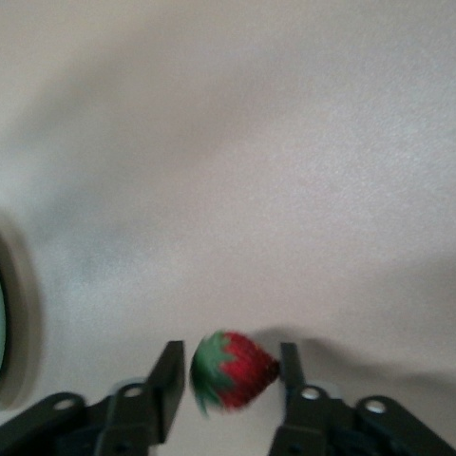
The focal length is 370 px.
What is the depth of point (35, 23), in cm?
27.7
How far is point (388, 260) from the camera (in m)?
0.15
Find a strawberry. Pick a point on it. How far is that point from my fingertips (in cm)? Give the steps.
Where the fingertips would meet: pixel (232, 363), depth ≈ 16.4 cm
Strawberry: pixel (235, 370), depth ≈ 13.8 cm
Ahead = object depth - fingertip depth = 13.8 - 16.4 = -2.6 cm
Right of the fingertips ≈ 0.3 cm
Down from the fingertips ≈ -0.7 cm
Straight-line distance = √(ahead² + right² + down²) = √((-2.6)² + 0.3² + (-0.7)²) = 2.7 cm
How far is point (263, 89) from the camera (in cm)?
17.5
